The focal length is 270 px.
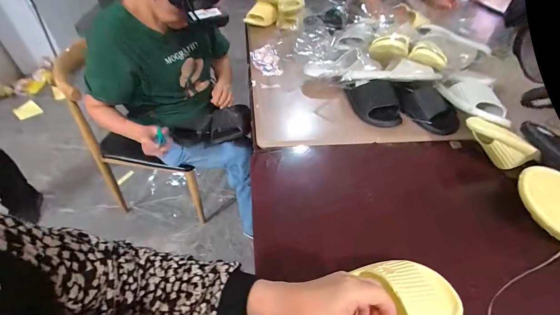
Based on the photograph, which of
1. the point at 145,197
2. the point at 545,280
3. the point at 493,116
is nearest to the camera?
the point at 545,280

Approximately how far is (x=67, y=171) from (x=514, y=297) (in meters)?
2.06

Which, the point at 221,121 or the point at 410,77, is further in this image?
the point at 221,121

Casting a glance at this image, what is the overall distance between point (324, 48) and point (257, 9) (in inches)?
14.83

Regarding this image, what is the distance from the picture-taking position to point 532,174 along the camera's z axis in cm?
48.7

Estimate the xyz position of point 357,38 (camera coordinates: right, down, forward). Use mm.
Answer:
(256, -394, 897)

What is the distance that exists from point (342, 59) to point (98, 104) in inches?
29.32

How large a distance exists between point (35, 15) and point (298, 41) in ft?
6.70

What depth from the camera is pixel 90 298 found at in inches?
9.76

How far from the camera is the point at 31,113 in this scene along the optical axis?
186.0cm

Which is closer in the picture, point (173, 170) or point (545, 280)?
point (545, 280)

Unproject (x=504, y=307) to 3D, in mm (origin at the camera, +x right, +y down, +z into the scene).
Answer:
(371, 247, 450)

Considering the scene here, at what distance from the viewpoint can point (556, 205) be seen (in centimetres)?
47.4

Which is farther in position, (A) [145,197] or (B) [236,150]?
(A) [145,197]

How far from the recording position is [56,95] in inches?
79.77

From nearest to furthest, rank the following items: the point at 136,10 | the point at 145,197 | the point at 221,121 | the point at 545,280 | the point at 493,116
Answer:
the point at 545,280 < the point at 493,116 < the point at 136,10 < the point at 221,121 < the point at 145,197

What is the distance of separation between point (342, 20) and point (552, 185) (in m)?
0.98

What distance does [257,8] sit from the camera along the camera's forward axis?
3.981ft

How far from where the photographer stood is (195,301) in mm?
311

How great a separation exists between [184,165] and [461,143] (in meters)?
0.90

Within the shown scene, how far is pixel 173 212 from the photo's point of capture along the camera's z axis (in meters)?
1.40

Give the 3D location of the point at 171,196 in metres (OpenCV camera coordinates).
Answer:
(-0.585, 0.210, 1.469)

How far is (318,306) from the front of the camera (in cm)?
28.4
